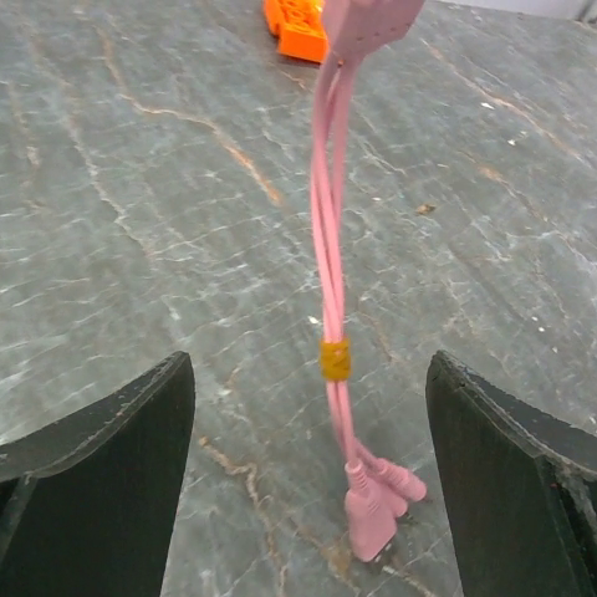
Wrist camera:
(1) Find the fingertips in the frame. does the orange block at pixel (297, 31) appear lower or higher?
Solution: Higher
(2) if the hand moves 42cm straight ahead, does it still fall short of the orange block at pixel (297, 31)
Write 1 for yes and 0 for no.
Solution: 0
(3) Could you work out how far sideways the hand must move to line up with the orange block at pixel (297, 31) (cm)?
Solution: Left by 1.2cm
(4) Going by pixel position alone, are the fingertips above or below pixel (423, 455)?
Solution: Above
